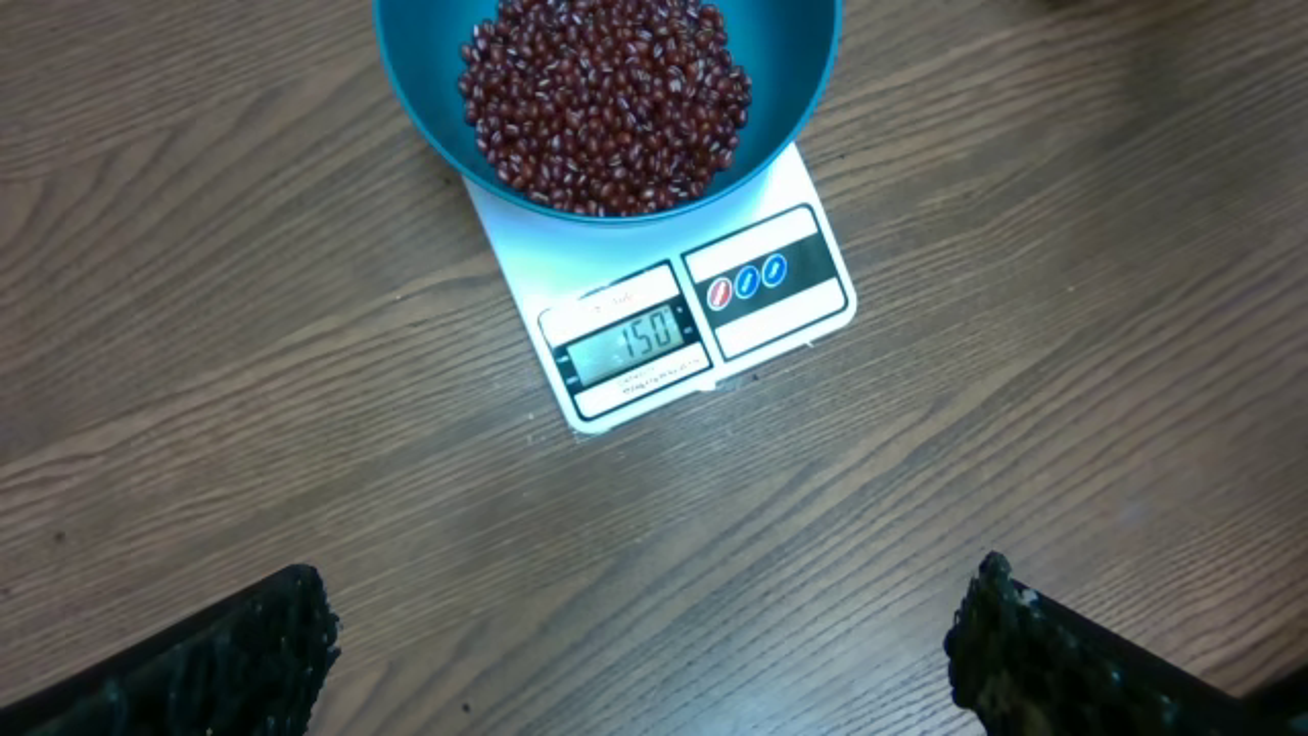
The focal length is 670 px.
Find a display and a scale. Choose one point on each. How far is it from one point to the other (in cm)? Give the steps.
Display: pixel (624, 346), depth ≈ 31.6 cm
Scale: pixel (665, 303), depth ≈ 31.5 cm
Gap in the image plane ≈ 2.8 cm
Depth gap = 31.6 − 31.5 = 0.1 cm
Distance = √(gap in the image plane² + depth gap²) = √(2.8² + 0.1²) = 2.8 cm
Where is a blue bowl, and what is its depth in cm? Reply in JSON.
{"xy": [783, 31], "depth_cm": 27.9}
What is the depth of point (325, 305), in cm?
32.5
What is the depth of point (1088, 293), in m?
0.348
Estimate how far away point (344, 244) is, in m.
0.327
